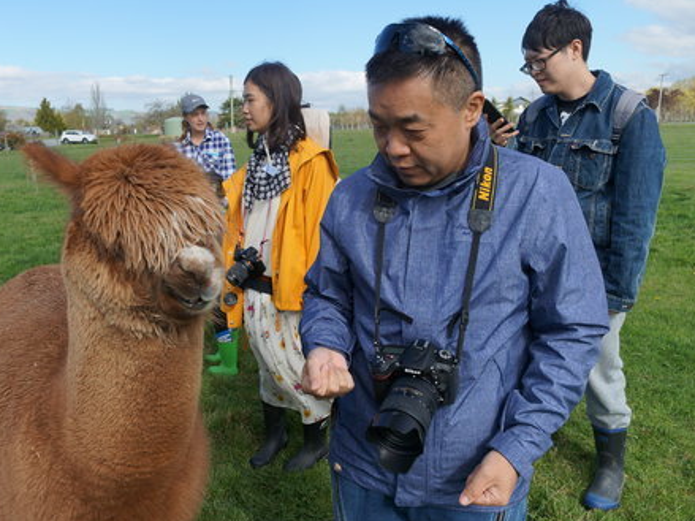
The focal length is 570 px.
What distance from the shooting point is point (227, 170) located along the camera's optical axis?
20.4ft

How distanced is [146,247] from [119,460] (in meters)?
0.71

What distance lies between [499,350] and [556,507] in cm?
219

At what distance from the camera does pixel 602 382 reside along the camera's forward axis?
3.51 metres

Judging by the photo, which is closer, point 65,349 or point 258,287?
point 65,349

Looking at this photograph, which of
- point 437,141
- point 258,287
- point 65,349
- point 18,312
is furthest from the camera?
point 258,287

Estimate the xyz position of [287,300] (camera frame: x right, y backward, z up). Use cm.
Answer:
(-36, -337, -24)

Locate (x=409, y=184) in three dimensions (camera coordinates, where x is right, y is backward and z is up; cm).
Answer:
(17, -166, 22)

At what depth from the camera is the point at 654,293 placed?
756 centimetres

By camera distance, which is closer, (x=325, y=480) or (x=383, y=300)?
(x=383, y=300)

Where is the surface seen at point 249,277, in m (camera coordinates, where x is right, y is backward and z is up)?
(-0.60, -3.43, -0.11)

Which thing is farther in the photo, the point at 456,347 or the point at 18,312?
the point at 18,312

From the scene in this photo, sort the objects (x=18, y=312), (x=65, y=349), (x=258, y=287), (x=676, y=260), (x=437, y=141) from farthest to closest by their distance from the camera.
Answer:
(x=676, y=260) > (x=258, y=287) > (x=18, y=312) > (x=65, y=349) > (x=437, y=141)

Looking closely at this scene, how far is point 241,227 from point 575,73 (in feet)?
6.79

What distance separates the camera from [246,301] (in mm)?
3613

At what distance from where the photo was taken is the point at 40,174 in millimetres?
1606

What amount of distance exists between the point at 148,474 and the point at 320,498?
203 cm

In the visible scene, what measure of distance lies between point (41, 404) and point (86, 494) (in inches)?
15.0

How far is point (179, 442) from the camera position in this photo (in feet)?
5.89

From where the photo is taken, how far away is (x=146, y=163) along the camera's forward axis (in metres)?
1.55

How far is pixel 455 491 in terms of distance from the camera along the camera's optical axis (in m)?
1.67

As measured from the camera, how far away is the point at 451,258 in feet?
5.24

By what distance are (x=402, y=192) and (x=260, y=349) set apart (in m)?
2.23
